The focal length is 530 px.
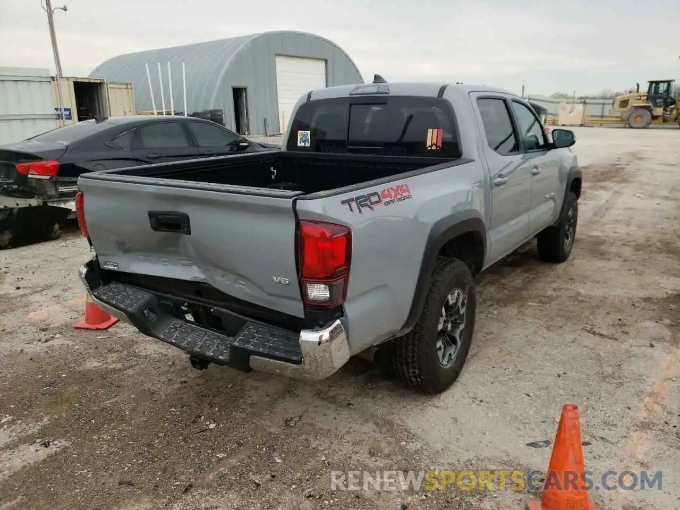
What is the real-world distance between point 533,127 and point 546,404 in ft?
9.41

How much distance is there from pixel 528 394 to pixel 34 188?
6.43 metres

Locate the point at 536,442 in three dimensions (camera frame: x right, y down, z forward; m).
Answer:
(1.07, 1.03, 2.92)

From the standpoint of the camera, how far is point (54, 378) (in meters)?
3.75

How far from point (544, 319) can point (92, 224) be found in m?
3.61

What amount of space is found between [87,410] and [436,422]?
217 centimetres

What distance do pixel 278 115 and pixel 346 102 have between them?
22.4m

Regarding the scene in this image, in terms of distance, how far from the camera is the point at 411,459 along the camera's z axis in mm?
2826

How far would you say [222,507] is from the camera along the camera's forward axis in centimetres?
252

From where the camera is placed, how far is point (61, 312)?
4895 millimetres

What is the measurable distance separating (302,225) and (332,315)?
45 cm

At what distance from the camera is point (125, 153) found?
7.36m

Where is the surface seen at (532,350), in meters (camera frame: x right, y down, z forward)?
(1.44, 0.72, 4.02)

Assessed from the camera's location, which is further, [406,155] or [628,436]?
[406,155]

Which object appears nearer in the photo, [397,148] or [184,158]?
[397,148]

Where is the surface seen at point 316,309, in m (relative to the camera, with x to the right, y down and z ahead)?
(-0.11, 0.25, 2.46)

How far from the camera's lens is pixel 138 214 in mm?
2928

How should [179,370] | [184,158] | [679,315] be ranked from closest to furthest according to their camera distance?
[179,370] → [679,315] → [184,158]

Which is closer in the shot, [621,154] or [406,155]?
[406,155]

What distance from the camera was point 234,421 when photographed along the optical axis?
3.21 meters

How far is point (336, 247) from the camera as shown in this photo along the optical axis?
93.0 inches

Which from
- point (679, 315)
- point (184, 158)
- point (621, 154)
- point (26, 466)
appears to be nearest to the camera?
point (26, 466)

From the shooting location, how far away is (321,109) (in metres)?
4.46
